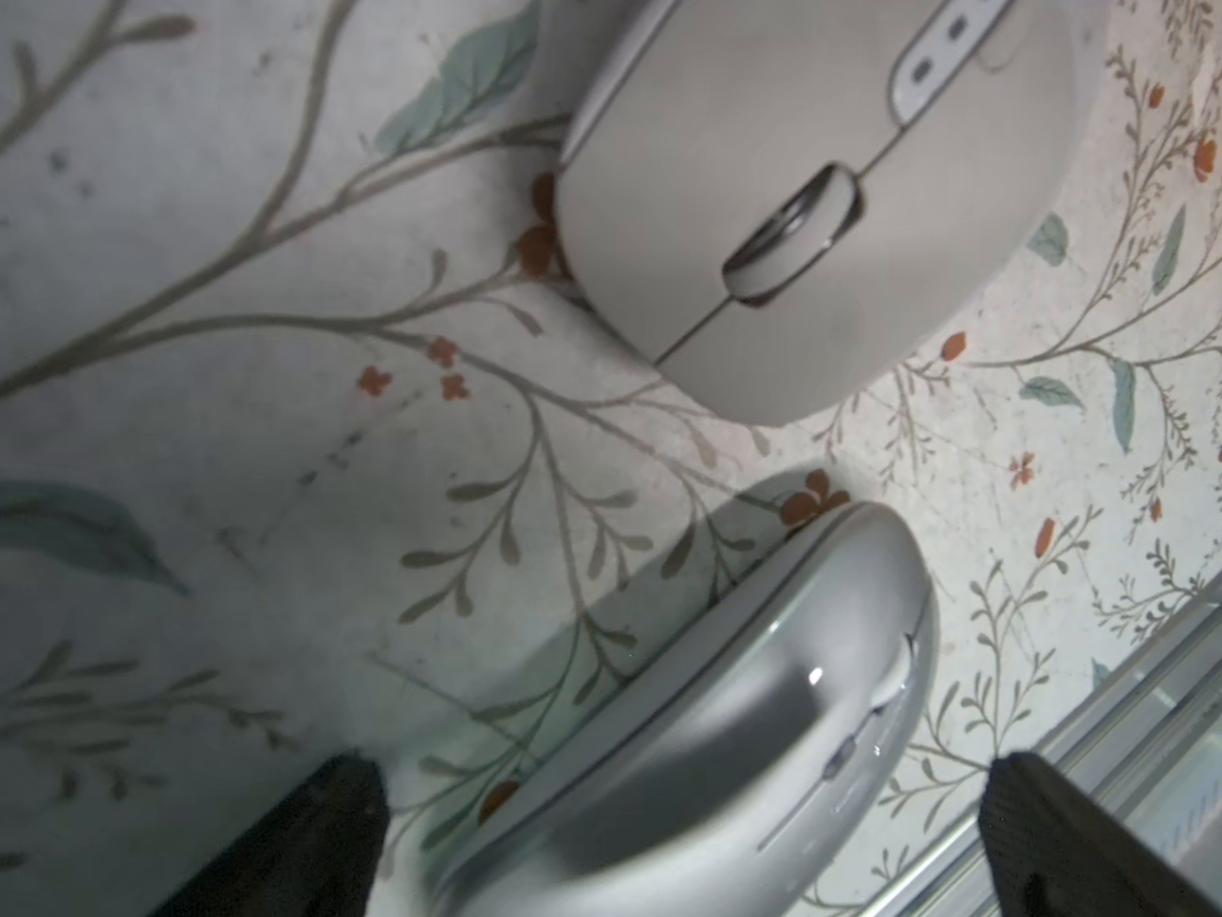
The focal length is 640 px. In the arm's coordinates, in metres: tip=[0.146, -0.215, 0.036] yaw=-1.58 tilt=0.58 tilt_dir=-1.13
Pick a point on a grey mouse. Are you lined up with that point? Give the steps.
Grey mouse: at (685, 814)
Going straight down, the gripper lands at: (661, 765)
Offset right in the picture ≈ 0.004 m
Offset up in the picture ≈ -0.009 m
Picture right, in the arm's axes = (cos(yaw), sin(yaw)) = (cos(-1.58), sin(-1.58)) = (-0.009, -1.000)
Picture up, in the arm's axes = (-sin(yaw), cos(yaw)) = (1.000, -0.009)
Move = offset right × picture right + offset up × picture up = 0.004 × (-0.009, -1.000) + (-0.009) × (1.000, -0.009) = (-0.009, -0.004) m
Target = tip + move = (0.146, -0.215) + (-0.009, -0.004) = (0.137, -0.219) m
Distance to move = √((-0.009)² + (-0.004)²) = 0.010 m
Lined up (within 0.02 m)? 0.010 < 0.02, so yes
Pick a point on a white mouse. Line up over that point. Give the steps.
White mouse: at (830, 122)
Going straight down, the gripper lands at: (661, 765)
Offset right in the picture ≈ 0.016 m
Offset up in the picture ≈ 0.085 m
Picture right, in the arm's axes = (cos(yaw), sin(yaw)) = (cos(-1.58), sin(-1.58)) = (-0.009, -1.000)
Picture up, in the arm's axes = (-sin(yaw), cos(yaw)) = (1.000, -0.009)
Move = offset right × picture right + offset up × picture up = 0.016 × (-0.009, -1.000) + 0.085 × (1.000, -0.009) = (0.085, -0.017) m
Target = tip + move = (0.146, -0.215) + (0.085, -0.017) = (0.231, -0.232) m
Distance to move = √(0.085² + (-0.017)²) = 0.087 m
Lined up already (within 0.02 m)? 0.087 ≥ 0.02, so no
